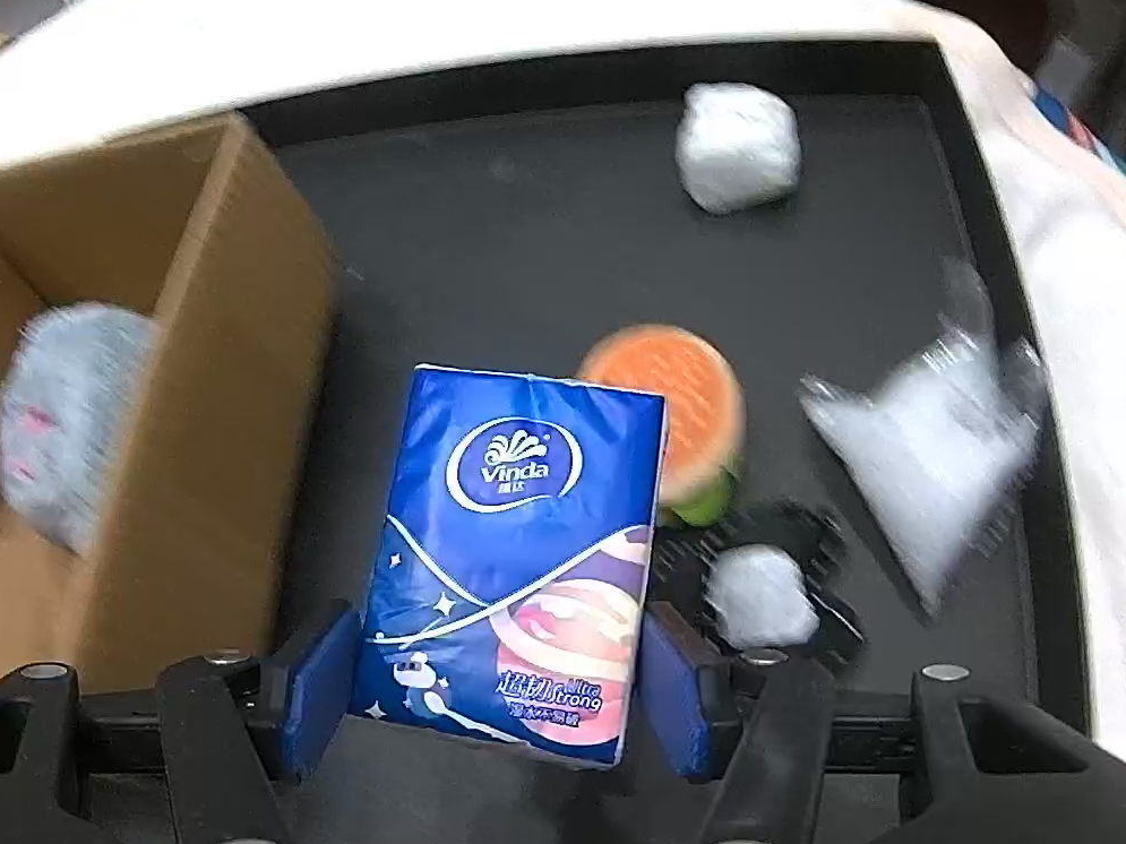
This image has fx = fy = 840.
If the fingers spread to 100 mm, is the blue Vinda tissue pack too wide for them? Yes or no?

No

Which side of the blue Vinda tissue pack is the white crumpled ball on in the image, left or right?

right

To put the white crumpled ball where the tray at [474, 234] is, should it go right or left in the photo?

left

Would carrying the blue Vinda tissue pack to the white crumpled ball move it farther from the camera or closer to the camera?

farther

